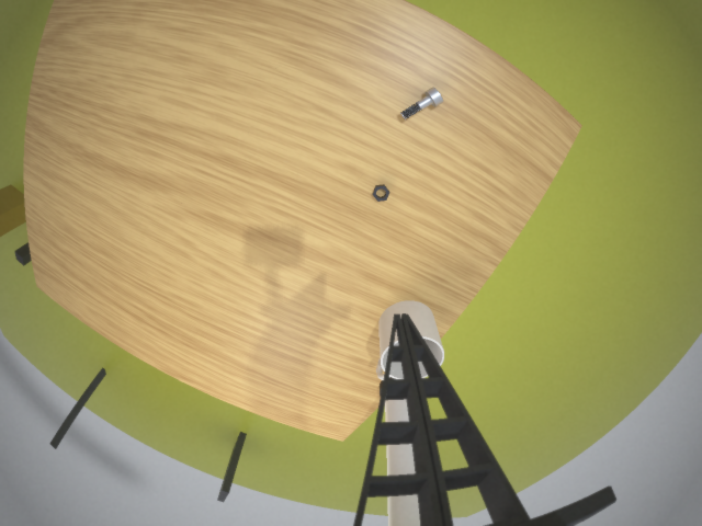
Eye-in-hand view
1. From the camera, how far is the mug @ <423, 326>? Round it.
16 inches
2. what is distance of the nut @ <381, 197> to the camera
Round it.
15 inches
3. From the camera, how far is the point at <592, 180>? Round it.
46 inches
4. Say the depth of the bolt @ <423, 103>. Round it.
12 inches
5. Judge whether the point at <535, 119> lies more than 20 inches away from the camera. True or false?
false
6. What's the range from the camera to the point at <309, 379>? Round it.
21 inches
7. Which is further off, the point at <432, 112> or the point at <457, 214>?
the point at <457, 214>
